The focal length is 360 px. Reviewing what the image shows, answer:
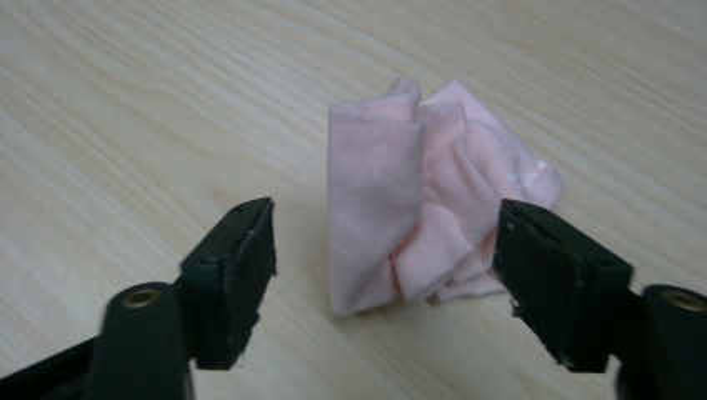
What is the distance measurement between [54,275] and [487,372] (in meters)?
0.197

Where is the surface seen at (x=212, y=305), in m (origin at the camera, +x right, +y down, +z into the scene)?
(-0.026, 0.019, 0.066)

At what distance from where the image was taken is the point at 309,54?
20.8cm

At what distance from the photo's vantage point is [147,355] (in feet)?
0.169

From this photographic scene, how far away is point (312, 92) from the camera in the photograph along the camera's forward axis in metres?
0.199

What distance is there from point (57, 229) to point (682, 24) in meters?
0.363

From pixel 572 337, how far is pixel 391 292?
3.43 inches

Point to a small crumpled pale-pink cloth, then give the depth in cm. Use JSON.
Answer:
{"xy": [432, 217], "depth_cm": 15.1}

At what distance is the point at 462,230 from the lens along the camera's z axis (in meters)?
0.149

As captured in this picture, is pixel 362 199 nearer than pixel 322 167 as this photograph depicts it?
Yes

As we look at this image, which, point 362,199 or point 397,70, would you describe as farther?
point 397,70

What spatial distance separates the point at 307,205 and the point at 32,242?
0.130 metres

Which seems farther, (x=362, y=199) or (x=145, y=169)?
(x=145, y=169)

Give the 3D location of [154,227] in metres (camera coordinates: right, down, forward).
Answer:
(-0.095, 0.013, 0.172)

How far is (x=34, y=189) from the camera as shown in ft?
0.585

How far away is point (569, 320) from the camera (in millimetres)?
70

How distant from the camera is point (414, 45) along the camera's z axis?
21.1 centimetres

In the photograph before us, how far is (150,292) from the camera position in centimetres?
6.4
